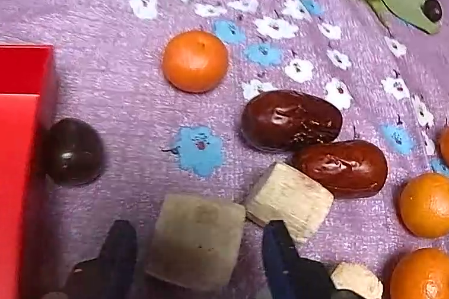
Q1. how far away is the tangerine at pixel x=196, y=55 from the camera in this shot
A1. 0.175 metres

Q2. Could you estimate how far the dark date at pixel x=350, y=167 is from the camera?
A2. 0.153 metres

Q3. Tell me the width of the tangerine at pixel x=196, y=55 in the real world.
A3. 0.033 metres

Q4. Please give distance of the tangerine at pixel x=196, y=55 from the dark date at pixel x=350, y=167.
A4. 0.090 metres

